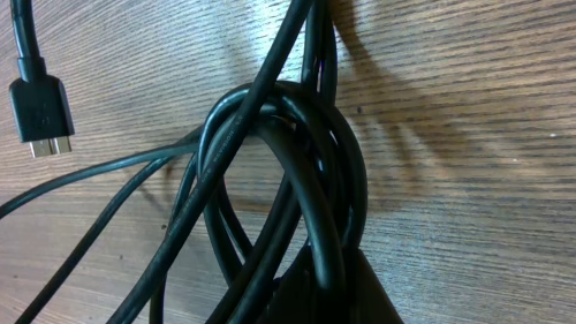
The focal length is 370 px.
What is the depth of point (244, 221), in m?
0.182
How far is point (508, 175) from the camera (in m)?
0.118
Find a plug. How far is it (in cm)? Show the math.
Position in the image: (42, 111)
Endpoints: (35, 79), (50, 155)
Size in pixels = √((50 − 35)² + (155 − 79)²) = 77 px
True size ≈ 2.7 cm
Depth = focal length × true size / size in pixels = 370 × 2.7 / 77 = 13.0 cm
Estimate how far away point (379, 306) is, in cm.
6.3
